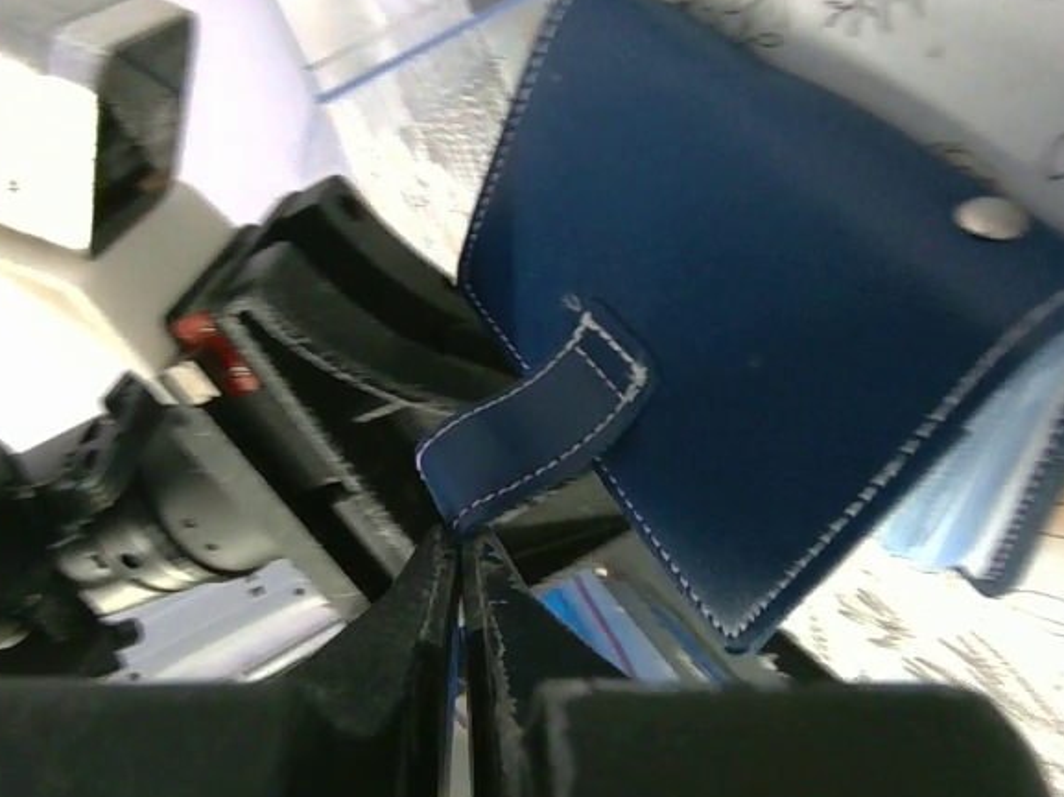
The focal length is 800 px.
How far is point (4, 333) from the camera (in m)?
0.74
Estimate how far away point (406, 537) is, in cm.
17.6
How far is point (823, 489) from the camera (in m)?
0.11
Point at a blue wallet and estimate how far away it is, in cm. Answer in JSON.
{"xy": [819, 360], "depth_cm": 10.6}
